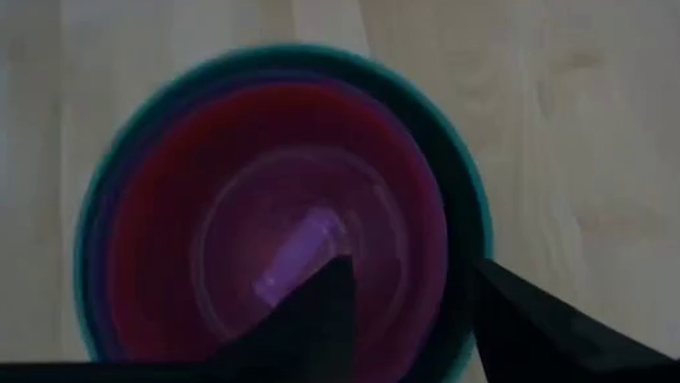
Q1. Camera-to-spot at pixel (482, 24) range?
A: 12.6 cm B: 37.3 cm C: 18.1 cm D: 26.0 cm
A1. D

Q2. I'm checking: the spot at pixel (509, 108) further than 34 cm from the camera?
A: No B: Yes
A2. A

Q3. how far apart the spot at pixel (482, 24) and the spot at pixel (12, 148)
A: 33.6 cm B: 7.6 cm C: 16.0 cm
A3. A

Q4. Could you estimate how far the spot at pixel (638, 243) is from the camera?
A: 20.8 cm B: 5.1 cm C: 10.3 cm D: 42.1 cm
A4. A

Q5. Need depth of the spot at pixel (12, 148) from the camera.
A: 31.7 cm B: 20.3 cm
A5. A

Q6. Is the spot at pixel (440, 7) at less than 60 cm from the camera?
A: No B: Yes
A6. B

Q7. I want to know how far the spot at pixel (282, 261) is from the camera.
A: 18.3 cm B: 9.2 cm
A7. A

